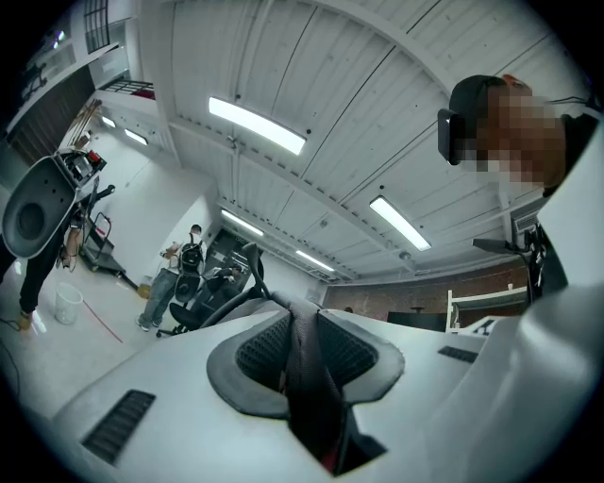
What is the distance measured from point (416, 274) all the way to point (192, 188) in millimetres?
5580

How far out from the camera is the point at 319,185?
223.1cm

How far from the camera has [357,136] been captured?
1.370 meters

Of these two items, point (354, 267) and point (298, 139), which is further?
point (354, 267)

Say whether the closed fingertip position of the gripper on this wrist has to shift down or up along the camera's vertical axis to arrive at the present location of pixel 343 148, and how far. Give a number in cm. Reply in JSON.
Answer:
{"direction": "up", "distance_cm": 121.3}

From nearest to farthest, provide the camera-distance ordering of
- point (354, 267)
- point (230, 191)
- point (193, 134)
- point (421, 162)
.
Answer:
point (421, 162) → point (193, 134) → point (230, 191) → point (354, 267)

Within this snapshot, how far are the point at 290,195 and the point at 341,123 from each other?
1.626 metres

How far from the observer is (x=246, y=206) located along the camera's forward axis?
363.5cm

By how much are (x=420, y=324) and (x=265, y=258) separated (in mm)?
4854

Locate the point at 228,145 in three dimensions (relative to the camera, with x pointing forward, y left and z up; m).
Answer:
(1.873, 1.194, 1.525)

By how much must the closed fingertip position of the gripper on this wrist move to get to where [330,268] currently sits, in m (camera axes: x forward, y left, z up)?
(4.184, -0.808, -0.772)

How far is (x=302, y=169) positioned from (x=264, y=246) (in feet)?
11.864

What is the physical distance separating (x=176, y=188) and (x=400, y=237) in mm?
4916

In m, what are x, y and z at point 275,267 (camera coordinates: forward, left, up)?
(5.239, 1.084, -0.973)

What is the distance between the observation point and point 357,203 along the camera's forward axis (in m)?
2.245

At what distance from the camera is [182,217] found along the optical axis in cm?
246.2

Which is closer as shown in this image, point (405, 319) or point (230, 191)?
point (405, 319)

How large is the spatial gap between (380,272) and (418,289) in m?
1.355

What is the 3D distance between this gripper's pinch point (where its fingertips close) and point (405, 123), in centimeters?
185.6

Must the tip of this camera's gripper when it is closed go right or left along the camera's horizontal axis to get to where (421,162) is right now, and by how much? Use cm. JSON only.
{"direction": "right", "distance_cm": 136.4}

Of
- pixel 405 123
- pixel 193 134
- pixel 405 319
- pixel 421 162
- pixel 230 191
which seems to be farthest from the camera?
pixel 230 191

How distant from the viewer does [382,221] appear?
233.5cm

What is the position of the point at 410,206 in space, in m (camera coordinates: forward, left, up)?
(1.835, -1.590, 0.533)

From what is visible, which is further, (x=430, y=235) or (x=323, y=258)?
(x=323, y=258)

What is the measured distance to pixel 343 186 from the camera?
207.0 cm

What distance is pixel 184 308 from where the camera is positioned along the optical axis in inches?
60.93

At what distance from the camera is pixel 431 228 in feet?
6.404
